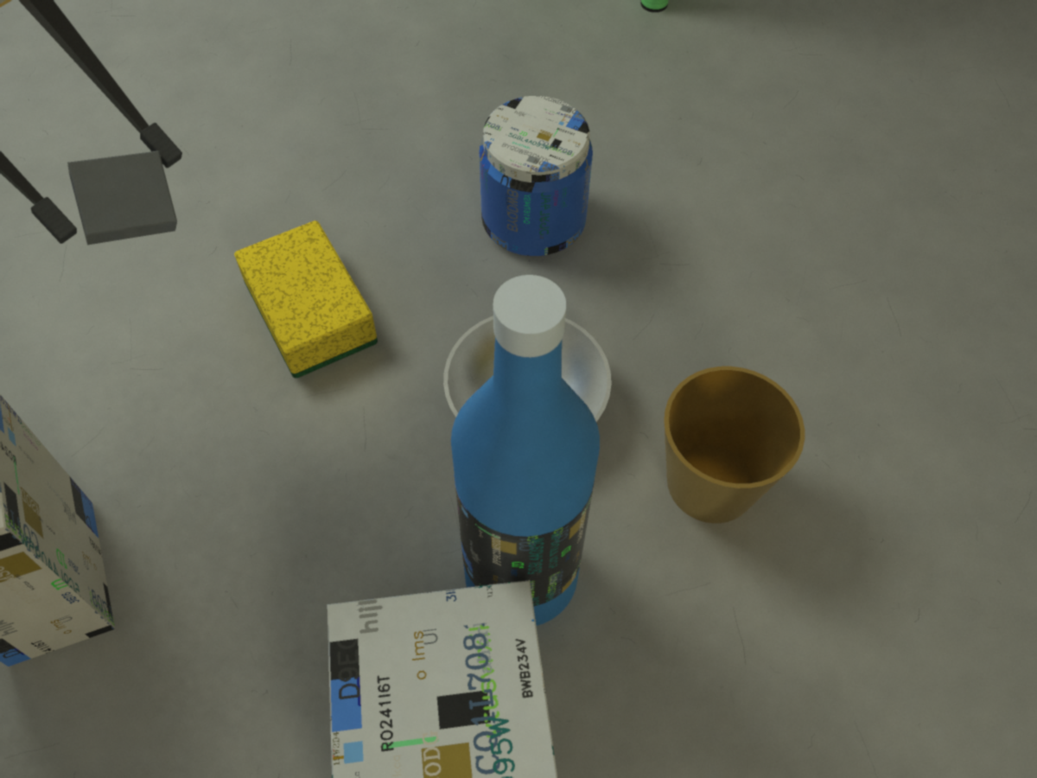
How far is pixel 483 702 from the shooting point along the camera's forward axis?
51.5 centimetres

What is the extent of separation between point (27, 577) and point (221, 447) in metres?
0.184

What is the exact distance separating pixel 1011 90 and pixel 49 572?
2.922ft

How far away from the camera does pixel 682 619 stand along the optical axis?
0.641m

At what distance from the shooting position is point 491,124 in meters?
0.739

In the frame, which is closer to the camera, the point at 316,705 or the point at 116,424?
the point at 316,705

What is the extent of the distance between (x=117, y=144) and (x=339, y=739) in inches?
23.36

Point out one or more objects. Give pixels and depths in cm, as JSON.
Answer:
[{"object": "sponge", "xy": [307, 298], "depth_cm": 72.9}, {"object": "cup", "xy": [728, 441], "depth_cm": 69.7}]

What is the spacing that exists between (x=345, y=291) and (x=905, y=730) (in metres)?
0.483

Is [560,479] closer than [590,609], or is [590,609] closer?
[560,479]

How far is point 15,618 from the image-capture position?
22.60 inches

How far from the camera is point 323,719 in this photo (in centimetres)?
60.6

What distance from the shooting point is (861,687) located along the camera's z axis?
0.619 meters

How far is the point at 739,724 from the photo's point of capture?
60.6 centimetres

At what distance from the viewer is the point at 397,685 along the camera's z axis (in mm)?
519

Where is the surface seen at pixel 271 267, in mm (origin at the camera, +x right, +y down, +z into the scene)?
(-188, -92, 744)

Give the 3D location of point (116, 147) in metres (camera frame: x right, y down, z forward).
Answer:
(-0.354, -0.212, 0.860)

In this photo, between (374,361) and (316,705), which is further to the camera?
(374,361)
